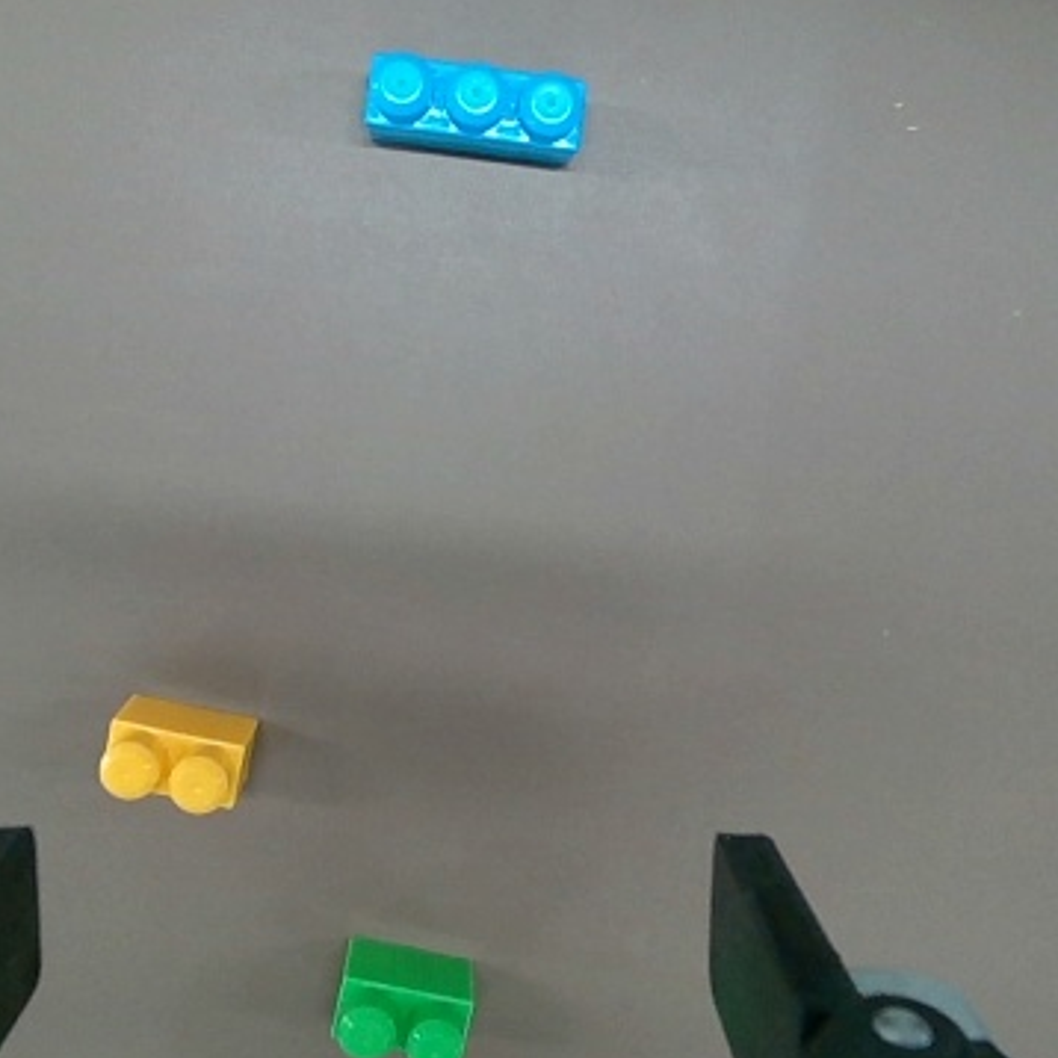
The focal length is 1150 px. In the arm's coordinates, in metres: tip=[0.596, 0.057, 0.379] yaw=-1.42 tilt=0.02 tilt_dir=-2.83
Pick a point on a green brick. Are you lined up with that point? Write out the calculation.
Green brick: at (406, 997)
Where the gripper would land: (429, 470)
Gap right in the picture ~ -0.015 m
Gap up in the picture ~ -0.240 m
Picture right, in the arm's axes = (cos(yaw), sin(yaw)) = (cos(-1.42), sin(-1.42)) = (0.150, -0.989)
Picture up, in the arm's axes = (-sin(yaw), cos(yaw)) = (0.989, 0.150)
Move = gap right * picture right + gap up * picture up = -0.015 * (0.150, -0.989) + (-0.240) * (0.989, 0.150) = (-0.240, -0.021) m
New position = tip + move = (0.596, 0.057) + (-0.240, -0.021) = (0.356, 0.036) m
Distance to move = sqrt((-0.240)**2 + (-0.021)**2) = 0.241 m
Lined up (within 0.02 m)? 0.241 >= 0.02, so no
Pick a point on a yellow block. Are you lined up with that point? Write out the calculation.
Yellow block: at (178, 752)
Where the gripper would land: (429, 470)
Gap right in the picture ~ -0.115 m
Gap up in the picture ~ -0.119 m
Picture right, in the arm's axes = (cos(yaw), sin(yaw)) = (cos(-1.42), sin(-1.42)) = (0.150, -0.989)
Picture up, in the arm's axes = (-sin(yaw), cos(yaw)) = (0.989, 0.150)
Move = gap right * picture right + gap up * picture up = -0.115 * (0.150, -0.989) + (-0.119) * (0.989, 0.150) = (-0.135, 0.096) m
New position = tip + move = (0.596, 0.057) + (-0.135, 0.096) = (0.461, 0.153) m
Distance to move = sqrt((-0.135)**2 + 0.096**2) = 0.166 m
Lined up (within 0.02 m)? 0.166 >= 0.02, so no
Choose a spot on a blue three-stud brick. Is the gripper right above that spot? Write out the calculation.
Blue three-stud brick: at (486, 110)
Where the gripper would land: (429, 470)
Gap right in the picture ~ 0.029 m
Gap up in the picture ~ 0.162 m
Picture right, in the arm's axes = (cos(yaw), sin(yaw)) = (cos(-1.42), sin(-1.42)) = (0.150, -0.989)
Picture up, in the arm's axes = (-sin(yaw), cos(yaw)) = (0.989, 0.150)
Move = gap right * picture right + gap up * picture up = 0.029 * (0.150, -0.989) + 0.162 * (0.989, 0.150) = (0.165, -0.004) m
New position = tip + move = (0.596, 0.057) + (0.165, -0.004) = (0.761, 0.053) m
Distance to move = sqrt(0.165**2 + (-0.004)**2) = 0.165 m
Lined up (within 0.02 m)? 0.165 >= 0.02, so no
